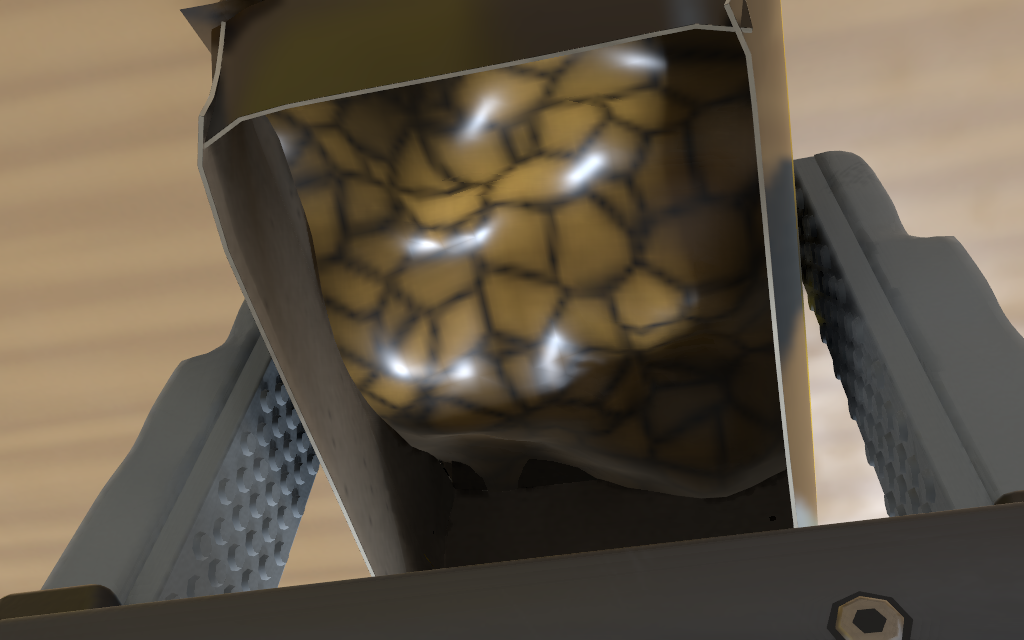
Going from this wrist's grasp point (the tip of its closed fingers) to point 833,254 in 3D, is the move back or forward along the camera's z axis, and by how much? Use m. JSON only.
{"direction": "back", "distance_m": 0.036}

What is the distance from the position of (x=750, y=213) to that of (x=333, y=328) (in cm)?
6.3

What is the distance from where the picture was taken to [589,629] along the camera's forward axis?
0.200 ft

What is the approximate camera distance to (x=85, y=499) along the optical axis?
26.4cm

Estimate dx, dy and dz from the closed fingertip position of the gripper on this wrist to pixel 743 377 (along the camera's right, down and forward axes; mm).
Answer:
(31, 20, 8)

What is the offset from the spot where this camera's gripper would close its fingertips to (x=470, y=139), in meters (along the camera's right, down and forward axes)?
(-0.013, -0.013, -0.031)

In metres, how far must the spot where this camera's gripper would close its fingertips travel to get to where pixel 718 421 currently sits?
0.04

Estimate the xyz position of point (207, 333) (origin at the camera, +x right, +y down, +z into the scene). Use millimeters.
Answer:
(-74, 3, 231)

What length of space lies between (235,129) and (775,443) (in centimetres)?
10.5

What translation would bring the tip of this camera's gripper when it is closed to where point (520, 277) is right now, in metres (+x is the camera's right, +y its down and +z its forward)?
(-0.006, 0.004, -0.006)

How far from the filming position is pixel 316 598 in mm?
69

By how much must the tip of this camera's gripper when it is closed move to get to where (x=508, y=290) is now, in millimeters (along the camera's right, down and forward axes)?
(-8, 6, -5)

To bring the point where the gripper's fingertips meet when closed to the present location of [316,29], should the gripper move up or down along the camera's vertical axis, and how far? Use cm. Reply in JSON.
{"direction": "up", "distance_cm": 2.1}

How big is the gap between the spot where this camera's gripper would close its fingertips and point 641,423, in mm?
33

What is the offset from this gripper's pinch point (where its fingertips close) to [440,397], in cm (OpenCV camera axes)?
(-1.9, 2.3, 0.3)

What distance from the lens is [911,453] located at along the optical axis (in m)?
0.09

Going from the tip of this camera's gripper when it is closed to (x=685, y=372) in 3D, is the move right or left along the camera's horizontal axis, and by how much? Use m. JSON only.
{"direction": "right", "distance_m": 0.022}

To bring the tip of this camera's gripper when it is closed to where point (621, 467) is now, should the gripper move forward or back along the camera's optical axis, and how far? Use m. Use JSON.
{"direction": "forward", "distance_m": 0.022}

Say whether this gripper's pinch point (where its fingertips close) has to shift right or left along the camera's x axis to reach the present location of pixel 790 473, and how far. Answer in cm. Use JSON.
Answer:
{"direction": "right", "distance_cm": 2.6}

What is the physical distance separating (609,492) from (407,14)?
4.39 inches
